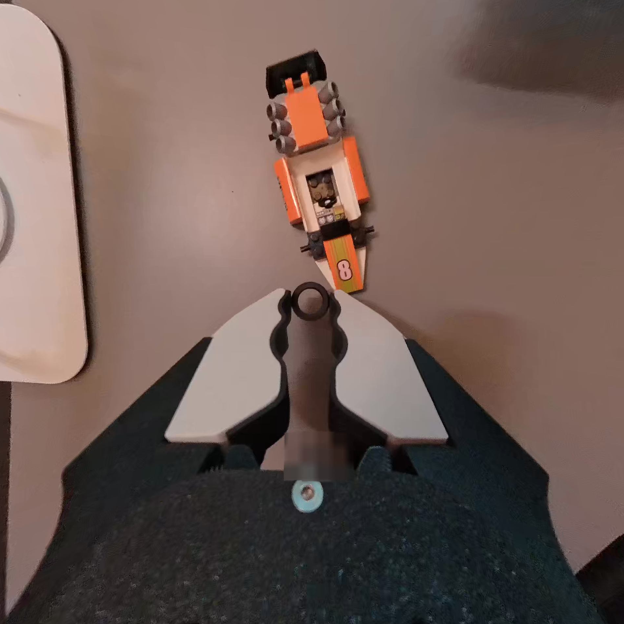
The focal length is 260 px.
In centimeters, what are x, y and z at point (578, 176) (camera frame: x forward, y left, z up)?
(15.0, -15.2, 7.8)

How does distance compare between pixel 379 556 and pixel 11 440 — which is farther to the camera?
pixel 11 440

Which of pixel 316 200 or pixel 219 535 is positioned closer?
pixel 219 535

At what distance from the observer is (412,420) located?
0.067 metres

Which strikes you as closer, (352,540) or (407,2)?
(352,540)

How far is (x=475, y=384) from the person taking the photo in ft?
0.562

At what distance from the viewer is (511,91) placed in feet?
0.478

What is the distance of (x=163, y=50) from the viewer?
0.153 m

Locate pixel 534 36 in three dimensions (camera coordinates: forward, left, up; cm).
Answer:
(14.1, -12.0, 14.8)

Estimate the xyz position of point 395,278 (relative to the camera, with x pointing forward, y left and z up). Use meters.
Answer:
(0.165, -0.052, 0.021)

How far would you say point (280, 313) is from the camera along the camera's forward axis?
106 mm

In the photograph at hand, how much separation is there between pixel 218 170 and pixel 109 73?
8.4cm

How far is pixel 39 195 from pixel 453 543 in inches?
10.01

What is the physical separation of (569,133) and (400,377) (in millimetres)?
180

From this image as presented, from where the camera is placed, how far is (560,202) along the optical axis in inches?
6.00

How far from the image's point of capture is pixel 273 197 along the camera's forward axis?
0.162 meters

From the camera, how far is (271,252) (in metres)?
0.167

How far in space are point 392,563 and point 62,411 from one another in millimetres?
247

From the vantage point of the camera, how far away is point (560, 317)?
0.162 metres

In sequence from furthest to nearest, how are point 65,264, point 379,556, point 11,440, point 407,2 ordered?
point 11,440
point 65,264
point 407,2
point 379,556

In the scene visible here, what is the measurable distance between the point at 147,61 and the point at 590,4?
0.243 m

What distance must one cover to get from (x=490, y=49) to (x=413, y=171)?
72 millimetres

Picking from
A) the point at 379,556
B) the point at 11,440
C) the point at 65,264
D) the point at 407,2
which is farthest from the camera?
the point at 11,440
